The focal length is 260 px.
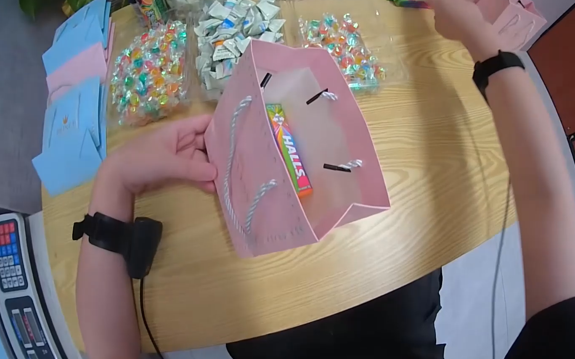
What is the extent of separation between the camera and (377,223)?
29.1cm

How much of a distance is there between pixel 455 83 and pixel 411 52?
0.09 m

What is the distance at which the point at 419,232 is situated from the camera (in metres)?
0.29

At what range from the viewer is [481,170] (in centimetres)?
30.8

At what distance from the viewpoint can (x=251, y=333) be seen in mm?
265

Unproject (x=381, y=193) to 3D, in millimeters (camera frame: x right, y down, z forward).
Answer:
(65, 10, 173)

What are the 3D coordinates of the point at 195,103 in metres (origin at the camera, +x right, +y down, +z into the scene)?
(-0.119, -0.096, 0.307)

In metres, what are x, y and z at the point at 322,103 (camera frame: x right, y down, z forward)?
(0.029, -0.065, 0.215)

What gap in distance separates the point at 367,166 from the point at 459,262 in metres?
0.40

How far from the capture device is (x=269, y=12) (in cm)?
28.6

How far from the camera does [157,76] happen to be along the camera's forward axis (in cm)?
26.8

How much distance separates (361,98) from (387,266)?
0.22m

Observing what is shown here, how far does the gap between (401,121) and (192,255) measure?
311 millimetres

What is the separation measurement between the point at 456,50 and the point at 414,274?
1.290 ft

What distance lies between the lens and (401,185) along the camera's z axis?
30.2 cm

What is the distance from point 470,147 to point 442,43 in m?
0.20

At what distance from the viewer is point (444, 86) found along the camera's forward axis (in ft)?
1.11

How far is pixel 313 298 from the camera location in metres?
0.27
